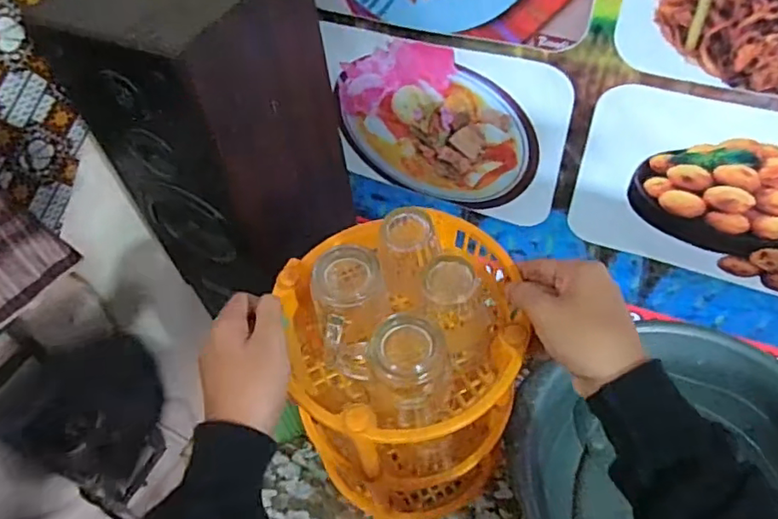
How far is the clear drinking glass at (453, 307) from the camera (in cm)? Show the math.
Opposite edges: (432, 261), (486, 362)
Physical size ~ 9.9 cm
Apparent size = sqrt((486 - 432)**2 + (362 - 261)**2) = 115 px
Focal length ~ 570 px
Depth = focal length * physical size / apparent size = 570 * 9.9 / 115 = 49.1 cm
